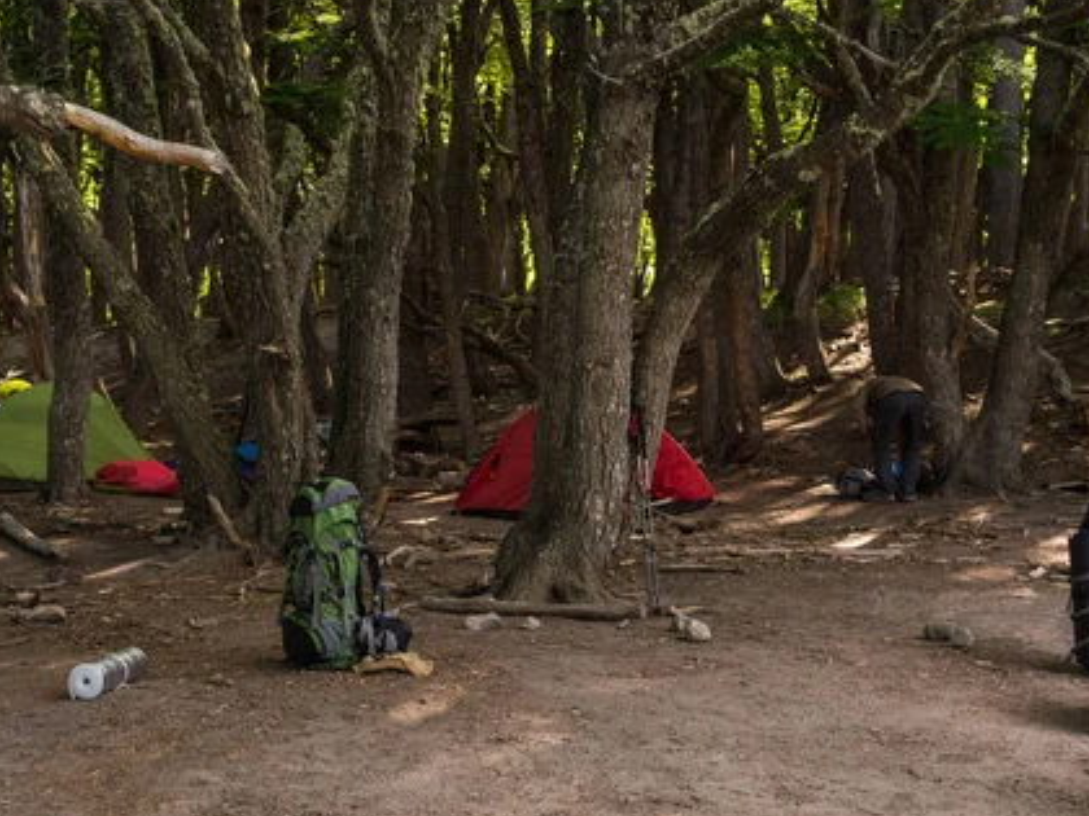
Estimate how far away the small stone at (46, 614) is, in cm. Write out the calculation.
Opposite edges: (17, 613), (68, 613)
Real span: about 31.9 cm
Span in pixels = 68 - 17 = 51 px
Focal length: about 1640 px
Distance = focal length * real span / span in pixels = 1640 * 31.9 / 51 = 1025.8 cm
